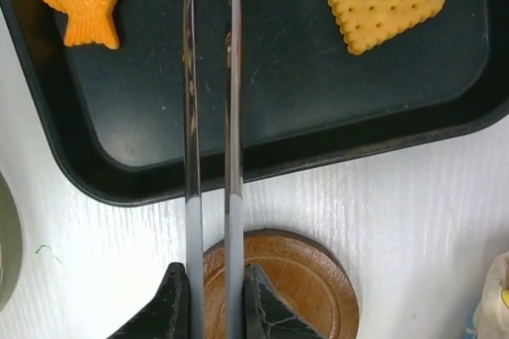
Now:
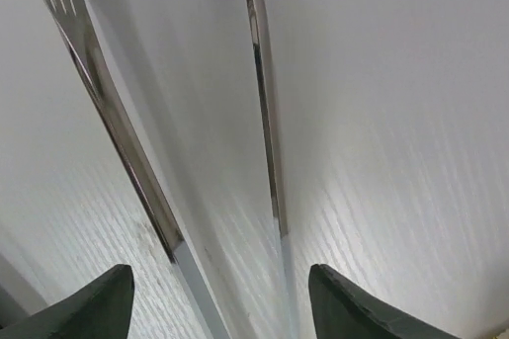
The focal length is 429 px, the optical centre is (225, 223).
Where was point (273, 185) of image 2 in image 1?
out of view
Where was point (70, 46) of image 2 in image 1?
out of view
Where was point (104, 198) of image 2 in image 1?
out of view
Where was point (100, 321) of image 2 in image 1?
on the gripper
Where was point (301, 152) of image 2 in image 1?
out of view
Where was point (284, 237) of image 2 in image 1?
out of view
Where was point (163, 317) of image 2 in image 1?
out of view
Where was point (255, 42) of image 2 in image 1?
out of view
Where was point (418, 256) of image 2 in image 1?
out of view
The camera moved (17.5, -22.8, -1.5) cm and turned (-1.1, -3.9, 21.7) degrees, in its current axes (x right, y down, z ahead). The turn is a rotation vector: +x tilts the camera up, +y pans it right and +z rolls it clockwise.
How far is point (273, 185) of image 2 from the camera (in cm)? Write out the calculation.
Match in image 1: out of view, so can't triangulate
Estimated depth ≈ 17.6 cm
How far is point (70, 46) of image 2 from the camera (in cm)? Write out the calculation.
Match in image 1: out of view, so can't triangulate
Estimated depth ≈ 15.9 cm
